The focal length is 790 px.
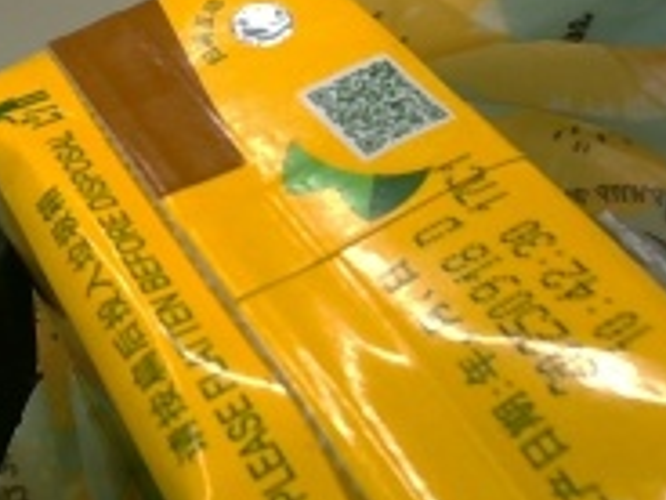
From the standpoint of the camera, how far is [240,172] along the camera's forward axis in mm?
73

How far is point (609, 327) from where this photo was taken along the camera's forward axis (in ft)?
0.222

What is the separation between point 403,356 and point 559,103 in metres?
0.078

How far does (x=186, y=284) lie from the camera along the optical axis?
0.218 feet

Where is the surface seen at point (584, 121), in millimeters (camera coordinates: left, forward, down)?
(-41, 137, -22)

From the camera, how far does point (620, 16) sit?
10.7 cm

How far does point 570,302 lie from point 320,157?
0.081 ft

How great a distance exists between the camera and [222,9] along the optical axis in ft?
0.270

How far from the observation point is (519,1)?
0.104m

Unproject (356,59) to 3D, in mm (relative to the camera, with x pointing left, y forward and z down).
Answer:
(-2, 79, -19)

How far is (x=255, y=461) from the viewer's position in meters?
0.060

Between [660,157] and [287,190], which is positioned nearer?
[287,190]

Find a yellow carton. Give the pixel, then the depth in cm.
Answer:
(356, 320), 6.6 cm

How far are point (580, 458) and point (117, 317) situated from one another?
0.123ft

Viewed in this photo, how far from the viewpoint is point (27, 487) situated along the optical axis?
0.086 metres
